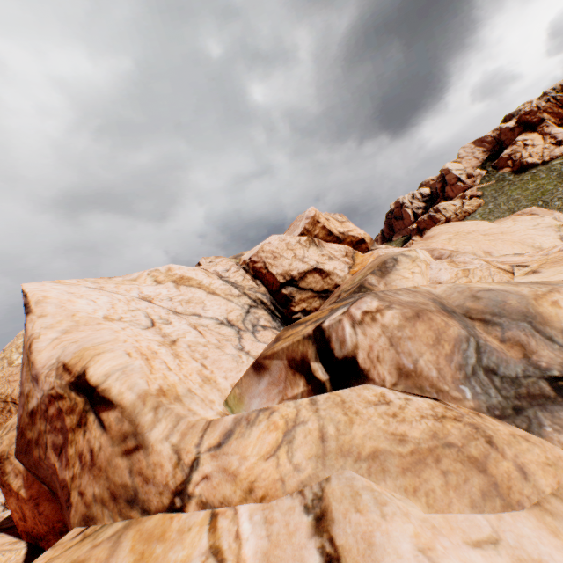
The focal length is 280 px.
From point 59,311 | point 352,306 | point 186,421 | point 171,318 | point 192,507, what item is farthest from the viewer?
point 171,318

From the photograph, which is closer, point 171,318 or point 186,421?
point 186,421

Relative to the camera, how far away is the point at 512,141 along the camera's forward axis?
2687 inches

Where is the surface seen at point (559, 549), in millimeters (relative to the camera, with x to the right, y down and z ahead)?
(4424, 4256, 4473)

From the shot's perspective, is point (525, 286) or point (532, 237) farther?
point (532, 237)

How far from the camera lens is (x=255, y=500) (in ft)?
17.8

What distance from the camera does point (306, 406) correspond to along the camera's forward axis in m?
6.96

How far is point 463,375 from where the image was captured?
745 centimetres

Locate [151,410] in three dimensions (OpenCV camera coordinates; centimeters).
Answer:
(-308, 306, 669)

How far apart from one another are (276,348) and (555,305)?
8.36 meters

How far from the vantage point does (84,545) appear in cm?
580

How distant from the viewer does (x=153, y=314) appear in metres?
13.6

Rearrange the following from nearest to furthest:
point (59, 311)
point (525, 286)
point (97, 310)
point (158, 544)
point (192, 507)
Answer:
point (158, 544) < point (192, 507) < point (525, 286) < point (59, 311) < point (97, 310)

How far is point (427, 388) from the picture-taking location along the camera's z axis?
745cm

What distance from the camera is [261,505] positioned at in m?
5.34

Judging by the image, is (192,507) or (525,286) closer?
(192,507)

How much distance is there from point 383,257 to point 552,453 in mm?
10387

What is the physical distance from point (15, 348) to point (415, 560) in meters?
83.7

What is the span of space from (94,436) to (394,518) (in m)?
6.97

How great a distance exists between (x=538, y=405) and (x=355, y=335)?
14.2 feet

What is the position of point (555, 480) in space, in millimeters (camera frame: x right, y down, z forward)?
(5179, 3766, 5320)

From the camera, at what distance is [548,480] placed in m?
5.32

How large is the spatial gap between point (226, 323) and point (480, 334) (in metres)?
12.2
